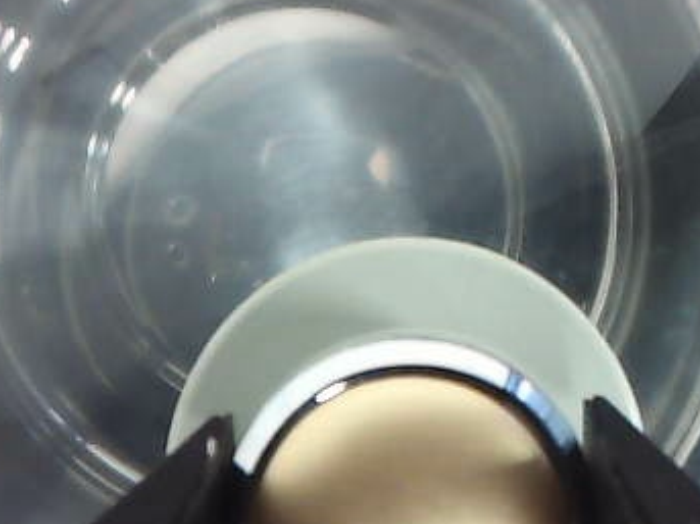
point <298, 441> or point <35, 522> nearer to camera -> Point <298, 441>.
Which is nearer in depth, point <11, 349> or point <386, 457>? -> Point <386, 457>.
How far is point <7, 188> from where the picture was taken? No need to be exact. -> Approx. 23 centimetres.
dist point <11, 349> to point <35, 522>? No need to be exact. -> Approx. 4 centimetres.
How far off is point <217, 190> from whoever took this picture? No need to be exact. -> Approx. 29 centimetres.
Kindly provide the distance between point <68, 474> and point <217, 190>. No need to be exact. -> Approx. 9 centimetres.
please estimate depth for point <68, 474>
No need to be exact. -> Approx. 26 centimetres.
